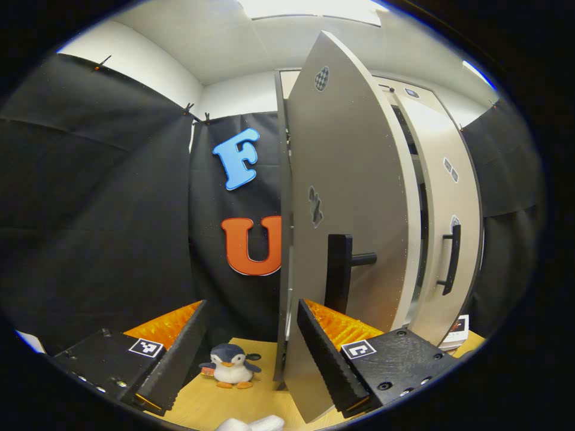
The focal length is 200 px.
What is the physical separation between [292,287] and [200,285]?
69.1cm

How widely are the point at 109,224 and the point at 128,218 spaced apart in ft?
0.28

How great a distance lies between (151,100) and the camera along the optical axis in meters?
0.55

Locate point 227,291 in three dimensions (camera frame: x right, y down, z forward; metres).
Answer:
(-0.285, 0.432, 0.852)

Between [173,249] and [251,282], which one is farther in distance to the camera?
[251,282]

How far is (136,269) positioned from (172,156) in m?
0.59

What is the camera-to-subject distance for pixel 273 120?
944 millimetres

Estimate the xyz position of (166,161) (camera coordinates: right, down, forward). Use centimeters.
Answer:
(-53.4, -28.3, 70.8)

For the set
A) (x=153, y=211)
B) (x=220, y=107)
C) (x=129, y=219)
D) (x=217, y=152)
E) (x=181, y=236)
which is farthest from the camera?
(x=220, y=107)

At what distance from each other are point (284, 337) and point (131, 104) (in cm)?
105.0

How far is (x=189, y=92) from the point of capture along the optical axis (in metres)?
1.21

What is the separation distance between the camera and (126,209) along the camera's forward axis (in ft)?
1.70

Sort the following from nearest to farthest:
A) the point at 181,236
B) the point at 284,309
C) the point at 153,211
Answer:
the point at 284,309 → the point at 153,211 → the point at 181,236

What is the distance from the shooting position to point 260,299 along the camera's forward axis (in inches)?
33.56

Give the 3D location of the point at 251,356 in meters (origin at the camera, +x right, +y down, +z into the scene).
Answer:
(-0.108, 0.624, 0.544)

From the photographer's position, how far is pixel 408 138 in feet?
1.74

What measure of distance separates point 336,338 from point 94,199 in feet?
2.49

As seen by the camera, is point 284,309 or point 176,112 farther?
point 176,112

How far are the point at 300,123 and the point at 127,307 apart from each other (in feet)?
2.84

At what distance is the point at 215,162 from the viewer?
93.7 centimetres

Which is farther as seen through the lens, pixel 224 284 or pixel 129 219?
pixel 224 284

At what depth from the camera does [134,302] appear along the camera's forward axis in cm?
47.9

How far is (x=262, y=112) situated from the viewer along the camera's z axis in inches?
37.57
